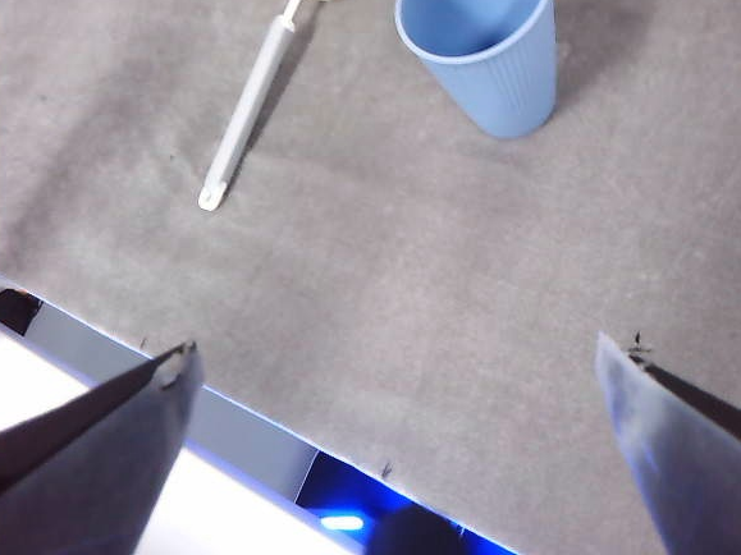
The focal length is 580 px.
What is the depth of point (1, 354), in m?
0.50
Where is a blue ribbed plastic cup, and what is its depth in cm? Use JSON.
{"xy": [474, 4], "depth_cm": 34.8}
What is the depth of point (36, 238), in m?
0.53
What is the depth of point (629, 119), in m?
0.36
